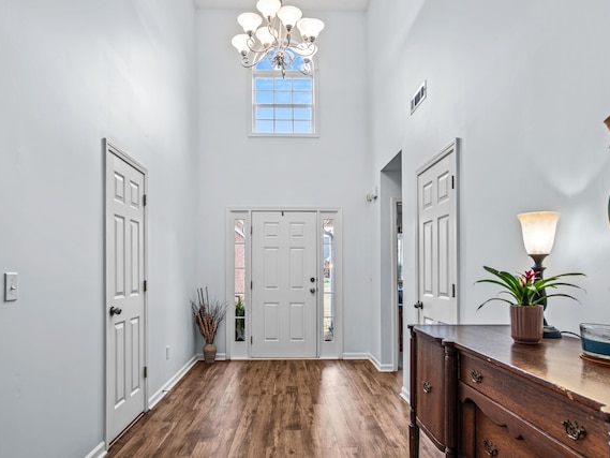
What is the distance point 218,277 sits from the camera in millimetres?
5769

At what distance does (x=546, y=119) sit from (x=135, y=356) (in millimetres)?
3201

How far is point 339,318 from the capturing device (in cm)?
578

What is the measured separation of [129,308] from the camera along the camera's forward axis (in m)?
3.38

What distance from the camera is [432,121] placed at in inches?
133

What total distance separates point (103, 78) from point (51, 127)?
0.81 metres

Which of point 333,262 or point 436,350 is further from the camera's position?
point 333,262

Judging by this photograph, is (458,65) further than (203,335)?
No

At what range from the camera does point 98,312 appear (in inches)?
111

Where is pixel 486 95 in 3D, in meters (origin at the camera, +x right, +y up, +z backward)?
(1.02, 0.75, -2.51)

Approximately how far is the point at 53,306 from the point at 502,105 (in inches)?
100

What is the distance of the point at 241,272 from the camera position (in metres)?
5.84

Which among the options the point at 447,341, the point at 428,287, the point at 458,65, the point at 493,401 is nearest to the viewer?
the point at 493,401

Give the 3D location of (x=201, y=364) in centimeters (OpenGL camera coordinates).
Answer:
(-127, -165, -544)

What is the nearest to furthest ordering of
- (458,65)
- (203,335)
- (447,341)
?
(447,341) → (458,65) → (203,335)

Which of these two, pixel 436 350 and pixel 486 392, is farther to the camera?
pixel 436 350

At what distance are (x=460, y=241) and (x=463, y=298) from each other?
36 cm

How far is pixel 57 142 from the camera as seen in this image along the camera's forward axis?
93.0 inches

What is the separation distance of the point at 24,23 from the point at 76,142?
0.70 m

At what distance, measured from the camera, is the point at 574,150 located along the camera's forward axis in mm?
1715

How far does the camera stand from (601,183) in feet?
5.12

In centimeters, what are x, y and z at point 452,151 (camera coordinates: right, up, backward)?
(97, 51, -294)

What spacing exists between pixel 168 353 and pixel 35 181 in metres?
2.71
